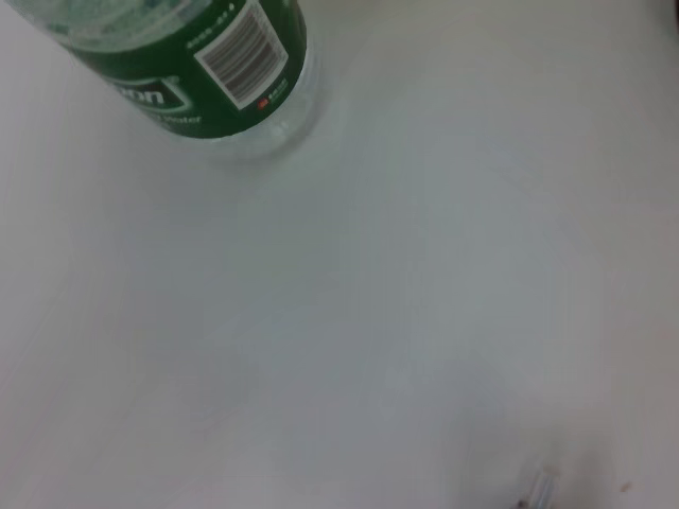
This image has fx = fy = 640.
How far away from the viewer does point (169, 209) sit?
Around 8.9in.
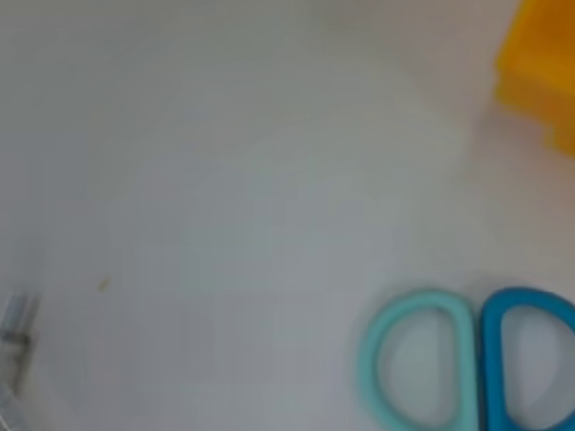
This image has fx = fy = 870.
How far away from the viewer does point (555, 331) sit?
Around 7.8in.
